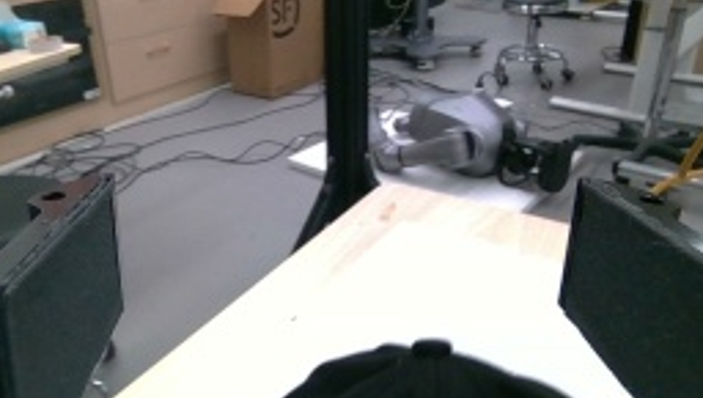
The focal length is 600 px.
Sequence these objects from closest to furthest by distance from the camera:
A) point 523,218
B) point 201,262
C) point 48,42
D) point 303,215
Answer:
point 523,218 < point 48,42 < point 201,262 < point 303,215

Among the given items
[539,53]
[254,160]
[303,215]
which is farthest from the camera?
[539,53]

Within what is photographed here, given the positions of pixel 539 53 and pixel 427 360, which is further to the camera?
pixel 539 53

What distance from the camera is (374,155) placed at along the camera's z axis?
216.9 cm

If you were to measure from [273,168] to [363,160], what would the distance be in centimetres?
83.2

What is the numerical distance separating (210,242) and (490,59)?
236.7 centimetres

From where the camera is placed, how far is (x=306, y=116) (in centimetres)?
271.6

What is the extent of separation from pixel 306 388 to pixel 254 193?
1.77 metres

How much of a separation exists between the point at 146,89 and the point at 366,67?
172.7 centimetres

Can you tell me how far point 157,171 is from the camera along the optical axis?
7.268 ft

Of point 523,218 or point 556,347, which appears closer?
point 556,347

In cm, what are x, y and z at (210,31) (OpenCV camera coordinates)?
(-73.0, -86.2, 298.3)

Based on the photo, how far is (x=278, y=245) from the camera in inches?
69.73

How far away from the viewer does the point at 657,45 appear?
250.5 centimetres

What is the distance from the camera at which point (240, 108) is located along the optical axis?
2.83 metres

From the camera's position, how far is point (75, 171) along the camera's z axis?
2216mm

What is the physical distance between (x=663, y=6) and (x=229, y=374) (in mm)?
2518

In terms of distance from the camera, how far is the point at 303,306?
51.7 cm

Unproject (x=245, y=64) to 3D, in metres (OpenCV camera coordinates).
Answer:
(-0.540, -0.683, 2.968)

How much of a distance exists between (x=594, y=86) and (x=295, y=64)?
4.938 feet

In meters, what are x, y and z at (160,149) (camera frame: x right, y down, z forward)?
(-0.797, -0.206, 2.410)

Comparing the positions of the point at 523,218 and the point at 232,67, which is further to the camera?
the point at 232,67

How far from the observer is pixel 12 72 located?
125.1 cm
